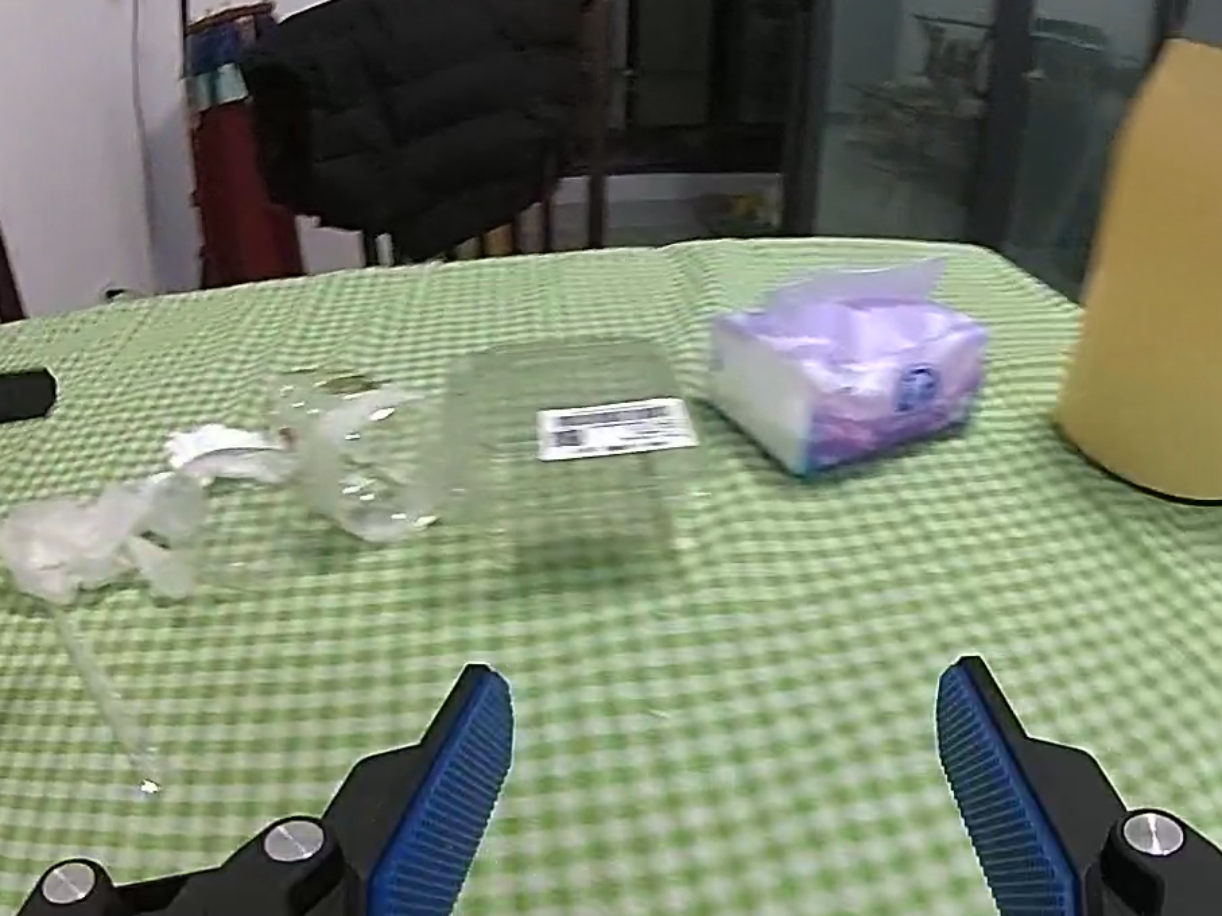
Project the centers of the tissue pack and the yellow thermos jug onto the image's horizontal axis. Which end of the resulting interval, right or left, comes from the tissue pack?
Left.
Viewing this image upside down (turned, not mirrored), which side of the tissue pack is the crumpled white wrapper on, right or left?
Right.
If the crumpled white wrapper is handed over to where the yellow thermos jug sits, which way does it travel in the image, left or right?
Right.
